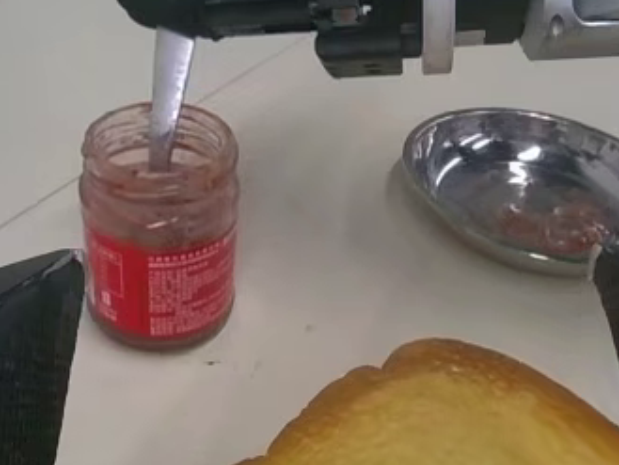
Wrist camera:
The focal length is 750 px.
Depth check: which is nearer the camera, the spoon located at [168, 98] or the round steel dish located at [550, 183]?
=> The spoon
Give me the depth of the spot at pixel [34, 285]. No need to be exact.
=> About 8 cm
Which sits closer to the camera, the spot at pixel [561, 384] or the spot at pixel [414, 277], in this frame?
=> The spot at pixel [561, 384]
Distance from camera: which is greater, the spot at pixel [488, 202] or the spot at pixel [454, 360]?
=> The spot at pixel [488, 202]
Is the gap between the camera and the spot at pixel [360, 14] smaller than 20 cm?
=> No
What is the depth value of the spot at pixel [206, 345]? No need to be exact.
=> About 28 cm
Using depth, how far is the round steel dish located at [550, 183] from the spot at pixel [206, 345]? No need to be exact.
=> About 21 cm
